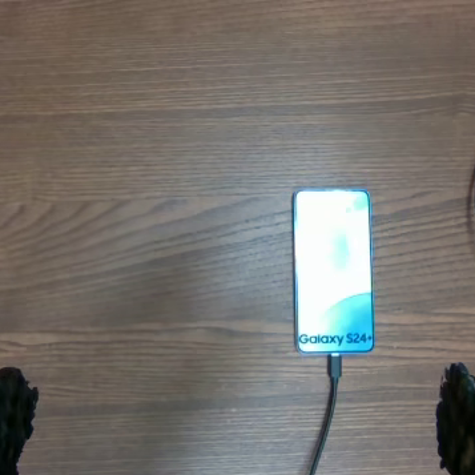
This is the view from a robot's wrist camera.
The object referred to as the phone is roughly 0.154 metres long.
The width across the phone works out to 0.075 metres.
